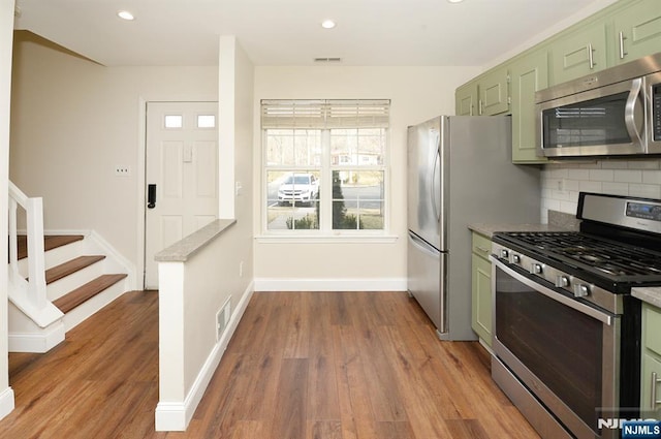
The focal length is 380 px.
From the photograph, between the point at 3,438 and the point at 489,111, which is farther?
the point at 489,111

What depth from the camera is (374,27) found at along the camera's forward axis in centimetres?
304

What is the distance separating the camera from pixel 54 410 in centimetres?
209

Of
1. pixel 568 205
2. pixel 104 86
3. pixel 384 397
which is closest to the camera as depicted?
pixel 384 397

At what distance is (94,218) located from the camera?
4164mm

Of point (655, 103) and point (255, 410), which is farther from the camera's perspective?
point (255, 410)

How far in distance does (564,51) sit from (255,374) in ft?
8.99

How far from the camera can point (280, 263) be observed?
4273mm

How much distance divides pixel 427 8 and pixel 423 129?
0.94 meters

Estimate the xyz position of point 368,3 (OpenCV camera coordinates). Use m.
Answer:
(0.26, -1.47, 2.62)

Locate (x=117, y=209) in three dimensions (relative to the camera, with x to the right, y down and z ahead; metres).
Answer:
(-2.30, -0.11, 4.15)

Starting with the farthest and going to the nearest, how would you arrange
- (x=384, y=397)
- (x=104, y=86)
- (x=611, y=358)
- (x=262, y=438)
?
(x=104, y=86) > (x=384, y=397) > (x=262, y=438) > (x=611, y=358)

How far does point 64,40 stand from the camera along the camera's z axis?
3.33 meters

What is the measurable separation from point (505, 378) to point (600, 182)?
1.41m

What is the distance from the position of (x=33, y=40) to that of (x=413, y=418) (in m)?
5.00

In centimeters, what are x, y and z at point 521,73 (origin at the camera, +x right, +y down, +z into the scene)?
(134, -102, 270)

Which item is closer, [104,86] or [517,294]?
[517,294]

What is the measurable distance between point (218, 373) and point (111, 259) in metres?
2.44

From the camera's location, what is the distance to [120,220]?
4.16 m

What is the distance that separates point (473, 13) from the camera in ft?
9.15

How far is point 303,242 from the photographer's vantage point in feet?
14.0

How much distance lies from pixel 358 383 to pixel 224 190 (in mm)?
1866

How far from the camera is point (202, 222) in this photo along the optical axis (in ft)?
13.8
